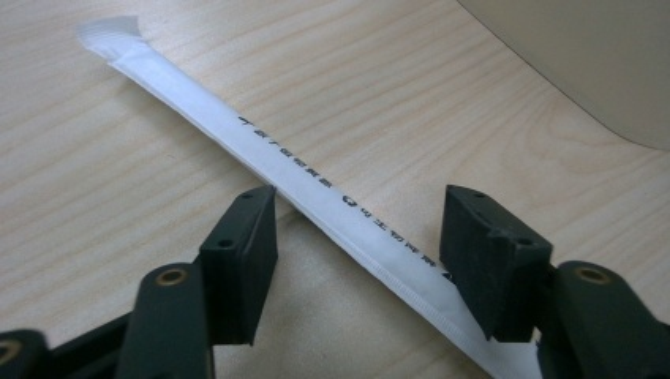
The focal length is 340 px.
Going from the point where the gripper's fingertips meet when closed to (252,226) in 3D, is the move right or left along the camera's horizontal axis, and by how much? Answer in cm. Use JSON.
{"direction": "left", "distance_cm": 2.8}

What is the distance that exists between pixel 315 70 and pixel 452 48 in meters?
0.061

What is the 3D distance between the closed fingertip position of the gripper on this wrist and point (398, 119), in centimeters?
4.2

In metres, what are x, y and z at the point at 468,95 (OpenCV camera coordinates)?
(0.054, -0.038, 0.138)

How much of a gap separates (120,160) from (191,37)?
6.5 cm

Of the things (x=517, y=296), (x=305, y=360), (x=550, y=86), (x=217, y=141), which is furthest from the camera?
(x=550, y=86)

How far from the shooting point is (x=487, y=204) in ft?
0.267

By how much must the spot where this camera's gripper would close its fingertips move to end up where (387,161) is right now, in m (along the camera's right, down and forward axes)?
(0.009, -0.018, 0.010)

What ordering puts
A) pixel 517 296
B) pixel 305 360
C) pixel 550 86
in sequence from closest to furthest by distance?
pixel 517 296 → pixel 305 360 → pixel 550 86

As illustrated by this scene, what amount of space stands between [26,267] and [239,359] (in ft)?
0.240

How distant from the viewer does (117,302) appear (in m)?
0.101

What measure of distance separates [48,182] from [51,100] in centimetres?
3.8

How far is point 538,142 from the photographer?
0.128m

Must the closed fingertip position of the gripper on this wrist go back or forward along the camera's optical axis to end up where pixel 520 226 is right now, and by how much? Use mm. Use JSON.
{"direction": "back", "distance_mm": 42}

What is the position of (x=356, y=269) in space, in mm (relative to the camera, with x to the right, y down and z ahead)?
(7, 25, 107)

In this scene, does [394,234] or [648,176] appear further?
[648,176]

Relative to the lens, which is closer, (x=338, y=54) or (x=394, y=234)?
(x=394, y=234)

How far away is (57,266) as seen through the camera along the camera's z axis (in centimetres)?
10.6

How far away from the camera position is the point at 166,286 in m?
0.061

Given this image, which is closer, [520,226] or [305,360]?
[520,226]

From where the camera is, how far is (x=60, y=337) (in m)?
0.097

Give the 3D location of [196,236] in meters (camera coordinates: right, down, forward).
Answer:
(-0.045, 0.015, 0.111)

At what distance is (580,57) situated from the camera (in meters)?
0.128

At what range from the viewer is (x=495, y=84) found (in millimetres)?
141

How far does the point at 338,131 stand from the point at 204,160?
0.164ft

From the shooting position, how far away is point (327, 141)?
0.417ft

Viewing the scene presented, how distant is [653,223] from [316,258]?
0.114 m
